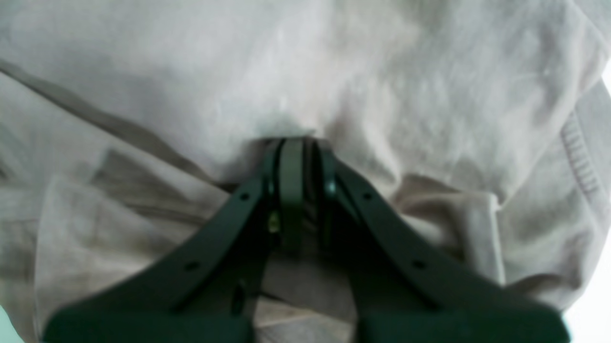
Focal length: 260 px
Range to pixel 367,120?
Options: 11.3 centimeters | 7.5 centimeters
11.3 centimeters
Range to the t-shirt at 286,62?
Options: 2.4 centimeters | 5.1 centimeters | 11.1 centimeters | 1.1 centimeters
11.1 centimeters
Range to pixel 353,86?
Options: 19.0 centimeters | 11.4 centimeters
11.4 centimeters
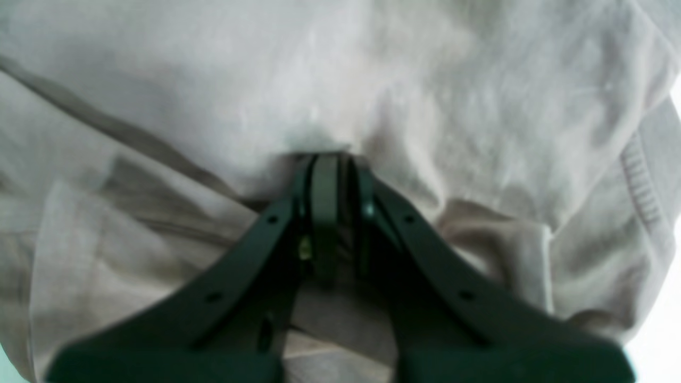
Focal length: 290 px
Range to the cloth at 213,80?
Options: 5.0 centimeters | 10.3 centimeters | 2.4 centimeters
10.3 centimeters
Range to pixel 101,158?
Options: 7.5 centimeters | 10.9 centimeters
10.9 centimeters
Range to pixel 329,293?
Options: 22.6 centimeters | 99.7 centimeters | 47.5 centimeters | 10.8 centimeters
10.8 centimeters
